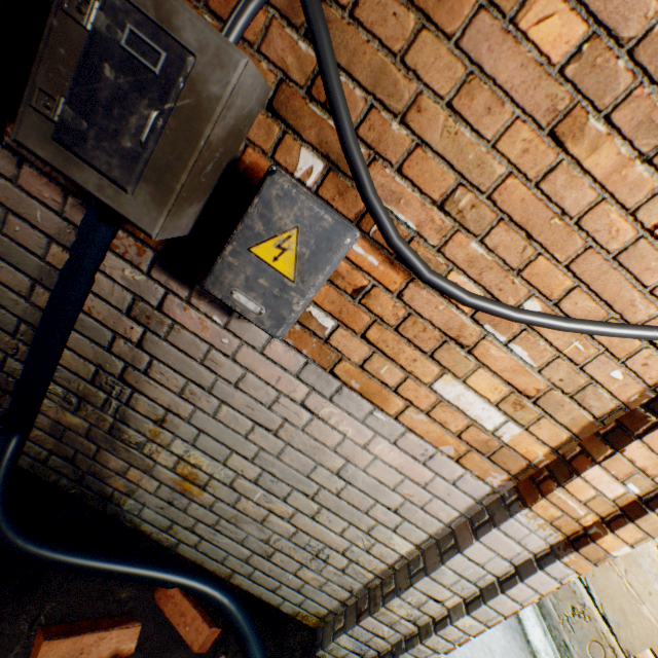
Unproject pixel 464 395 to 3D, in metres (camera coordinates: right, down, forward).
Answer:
(0.49, 0.24, 1.18)

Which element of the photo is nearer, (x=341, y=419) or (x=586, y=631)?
(x=341, y=419)

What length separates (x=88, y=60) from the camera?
70 centimetres

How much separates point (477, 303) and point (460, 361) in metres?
0.26

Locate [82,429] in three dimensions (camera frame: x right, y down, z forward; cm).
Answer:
(-105, 43, 141)

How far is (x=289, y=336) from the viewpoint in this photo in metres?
1.17

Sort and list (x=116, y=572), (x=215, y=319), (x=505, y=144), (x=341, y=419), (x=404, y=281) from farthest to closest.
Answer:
(x=116, y=572) → (x=341, y=419) → (x=215, y=319) → (x=404, y=281) → (x=505, y=144)

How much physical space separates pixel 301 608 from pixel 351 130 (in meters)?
2.16

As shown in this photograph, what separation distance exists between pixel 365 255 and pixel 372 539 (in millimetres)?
1286

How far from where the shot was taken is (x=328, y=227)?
853 millimetres

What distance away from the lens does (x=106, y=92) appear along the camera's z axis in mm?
716

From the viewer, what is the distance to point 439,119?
0.85 metres

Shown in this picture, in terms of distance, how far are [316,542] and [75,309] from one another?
1.40 m

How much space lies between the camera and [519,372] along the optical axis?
44.3 inches

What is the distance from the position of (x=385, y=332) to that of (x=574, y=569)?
45.6 inches

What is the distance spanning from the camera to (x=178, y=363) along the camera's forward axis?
1.25m

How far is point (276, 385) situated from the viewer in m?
1.25

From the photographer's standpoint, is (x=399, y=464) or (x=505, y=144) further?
(x=399, y=464)

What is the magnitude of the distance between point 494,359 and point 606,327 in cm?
31

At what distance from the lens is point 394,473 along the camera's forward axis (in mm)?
1354

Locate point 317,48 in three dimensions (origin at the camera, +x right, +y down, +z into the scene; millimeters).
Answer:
(-28, -664, 780)

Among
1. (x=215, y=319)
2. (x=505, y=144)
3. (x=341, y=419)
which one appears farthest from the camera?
(x=341, y=419)

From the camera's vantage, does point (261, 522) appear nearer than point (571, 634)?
Yes
